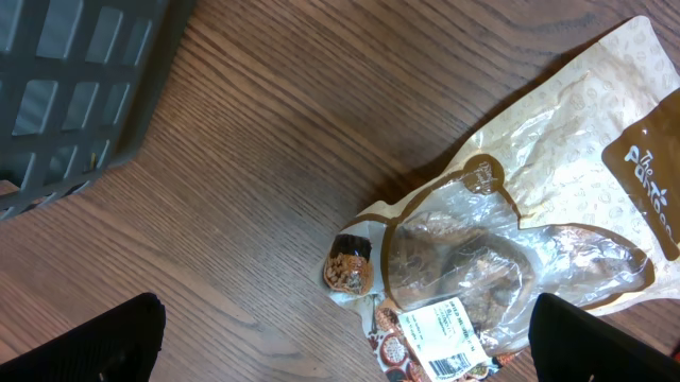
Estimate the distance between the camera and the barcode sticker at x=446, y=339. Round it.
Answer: It's roughly 21 cm from the lens.
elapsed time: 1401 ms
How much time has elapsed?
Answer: 1401 ms
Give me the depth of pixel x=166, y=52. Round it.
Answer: That's 22 cm.
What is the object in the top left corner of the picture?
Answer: It is a grey plastic basket with slots in its sides.
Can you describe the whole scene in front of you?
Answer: I'm looking down at a brown wood-grain surface. A grey slotted basket is at the upper left, and a crinkled beige and brown food package with a clear window lies on the right. Two black gripper fingertips show along the bottom edge.
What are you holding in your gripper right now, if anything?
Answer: Nothing, it looks empty.
